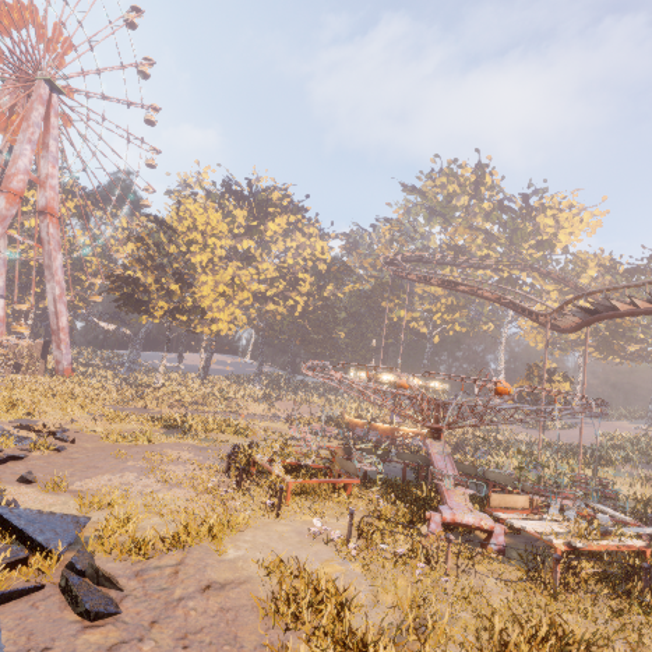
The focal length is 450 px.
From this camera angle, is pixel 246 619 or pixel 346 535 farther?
pixel 346 535

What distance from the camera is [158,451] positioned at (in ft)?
50.9

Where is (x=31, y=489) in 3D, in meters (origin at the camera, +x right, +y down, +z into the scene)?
(-7.34, 4.06, 10.54)

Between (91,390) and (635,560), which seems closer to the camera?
(635,560)

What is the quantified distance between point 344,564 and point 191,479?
6101mm

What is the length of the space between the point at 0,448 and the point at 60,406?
9.93m

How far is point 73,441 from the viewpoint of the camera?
16.5 m

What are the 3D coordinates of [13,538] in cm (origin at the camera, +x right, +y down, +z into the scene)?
(-539, 365, 728)

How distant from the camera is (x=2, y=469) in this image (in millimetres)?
11684

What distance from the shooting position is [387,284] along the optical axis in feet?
227

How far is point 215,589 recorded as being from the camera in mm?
6863

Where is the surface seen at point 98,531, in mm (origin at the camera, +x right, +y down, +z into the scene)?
(-4666, 4188, 8781)

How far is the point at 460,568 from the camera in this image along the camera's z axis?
9430 mm

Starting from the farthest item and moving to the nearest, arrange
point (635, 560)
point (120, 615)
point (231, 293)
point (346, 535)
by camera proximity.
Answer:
point (231, 293) > point (635, 560) > point (346, 535) > point (120, 615)

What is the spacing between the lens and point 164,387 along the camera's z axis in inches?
1656

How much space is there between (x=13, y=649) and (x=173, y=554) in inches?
103

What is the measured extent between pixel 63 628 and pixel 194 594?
5.92 feet

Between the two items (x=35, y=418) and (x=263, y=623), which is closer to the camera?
(x=263, y=623)

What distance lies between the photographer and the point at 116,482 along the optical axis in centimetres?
1189

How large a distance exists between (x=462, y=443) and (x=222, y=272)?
96.1ft

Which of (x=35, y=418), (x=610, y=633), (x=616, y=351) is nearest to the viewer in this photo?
(x=610, y=633)

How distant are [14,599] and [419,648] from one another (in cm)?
548

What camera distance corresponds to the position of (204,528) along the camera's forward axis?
840cm
